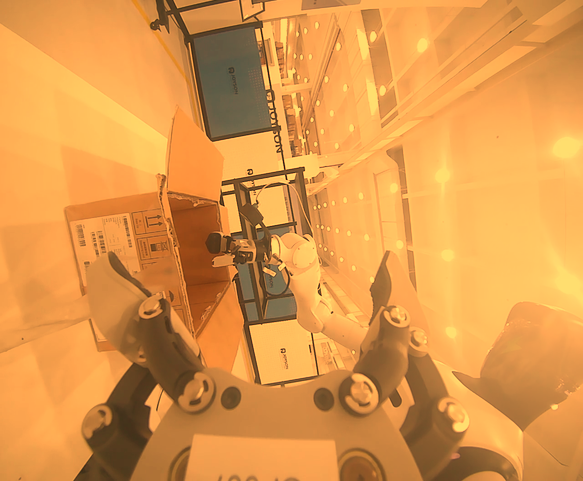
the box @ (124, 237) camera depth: 31 cm.
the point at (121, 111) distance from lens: 47 cm.
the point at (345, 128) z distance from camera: 564 cm.
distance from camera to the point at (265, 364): 334 cm.
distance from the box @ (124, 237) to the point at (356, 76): 598 cm.
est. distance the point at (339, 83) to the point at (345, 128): 106 cm.
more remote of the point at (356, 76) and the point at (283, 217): The point at (356, 76).
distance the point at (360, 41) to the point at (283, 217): 409 cm.
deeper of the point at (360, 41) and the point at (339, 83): The point at (339, 83).
